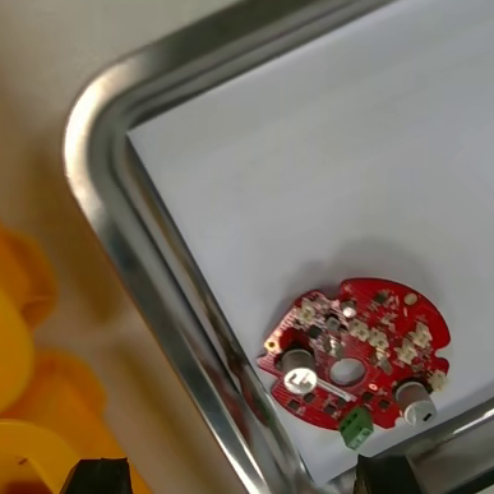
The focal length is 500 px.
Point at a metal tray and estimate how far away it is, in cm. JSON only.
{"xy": [100, 162], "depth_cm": 19.5}
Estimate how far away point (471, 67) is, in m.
0.23
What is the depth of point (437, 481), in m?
0.26
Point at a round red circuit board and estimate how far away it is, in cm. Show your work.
Position in the image: (392, 332)
Endpoints: (266, 354), (435, 354)
Size in pixels = 435 - 266 = 169 px
Actual size ≈ 8.4 cm
Depth = focal length · actual size / size in pixels = 500 · 8.4 / 169 = 24.9 cm
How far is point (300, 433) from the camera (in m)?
0.27
